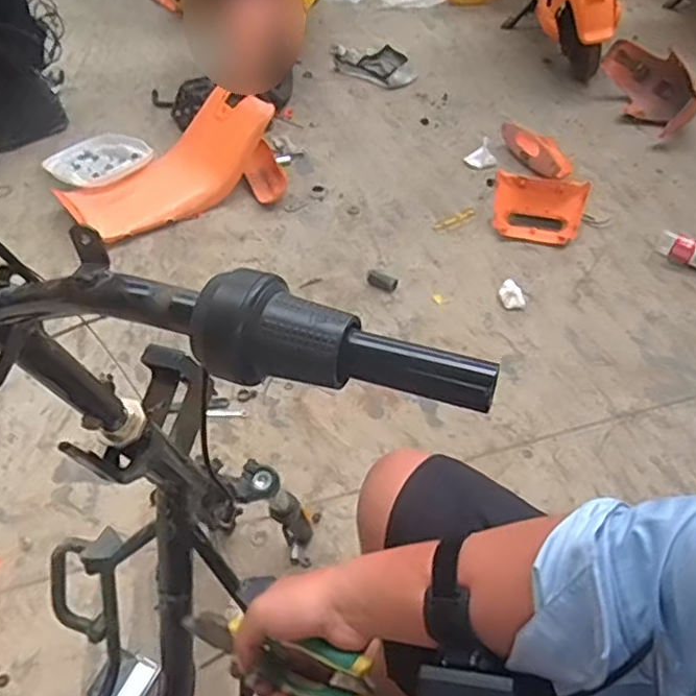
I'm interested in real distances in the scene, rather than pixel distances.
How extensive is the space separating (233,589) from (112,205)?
4.345 feet

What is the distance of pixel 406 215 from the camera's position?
184.9 cm

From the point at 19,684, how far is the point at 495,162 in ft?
5.618

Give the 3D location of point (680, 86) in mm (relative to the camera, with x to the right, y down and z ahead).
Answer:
(1144, -903, 2172)

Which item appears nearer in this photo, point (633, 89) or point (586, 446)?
point (586, 446)

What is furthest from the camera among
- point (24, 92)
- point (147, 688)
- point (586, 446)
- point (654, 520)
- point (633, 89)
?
point (633, 89)

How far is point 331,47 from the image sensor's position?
261.9 cm

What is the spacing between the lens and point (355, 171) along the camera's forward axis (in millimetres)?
1978

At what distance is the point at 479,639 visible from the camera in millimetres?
471

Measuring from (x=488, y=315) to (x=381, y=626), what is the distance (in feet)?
3.604

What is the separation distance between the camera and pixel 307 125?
218.6cm

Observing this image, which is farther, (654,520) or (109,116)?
(109,116)

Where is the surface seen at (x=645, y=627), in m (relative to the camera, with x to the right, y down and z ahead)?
(0.182, 0.170, 0.405)

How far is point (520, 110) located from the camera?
2.239 meters

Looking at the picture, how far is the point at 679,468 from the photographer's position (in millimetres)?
1213

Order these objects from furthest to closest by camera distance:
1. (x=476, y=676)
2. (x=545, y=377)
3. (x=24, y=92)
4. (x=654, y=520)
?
(x=24, y=92) → (x=545, y=377) → (x=476, y=676) → (x=654, y=520)

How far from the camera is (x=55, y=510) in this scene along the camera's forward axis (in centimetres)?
121.2

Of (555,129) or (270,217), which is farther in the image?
(555,129)

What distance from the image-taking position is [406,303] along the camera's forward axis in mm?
1553

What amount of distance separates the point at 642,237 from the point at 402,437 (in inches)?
36.79

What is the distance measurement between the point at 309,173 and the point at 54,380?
5.316 ft

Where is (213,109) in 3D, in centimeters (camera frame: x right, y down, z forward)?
(-38.6, -69.1, 184.9)

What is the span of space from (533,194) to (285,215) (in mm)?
689
